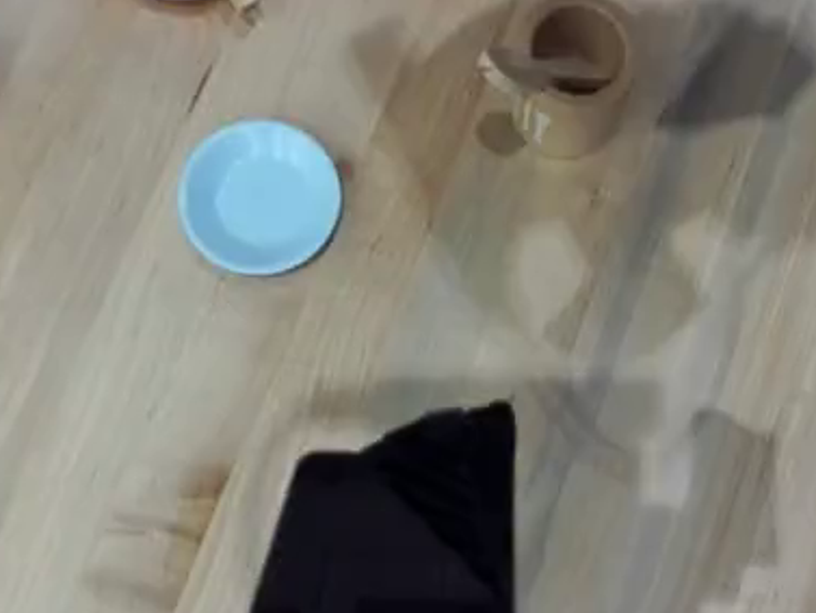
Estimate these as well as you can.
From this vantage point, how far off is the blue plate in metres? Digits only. 0.40
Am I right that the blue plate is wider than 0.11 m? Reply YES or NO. NO
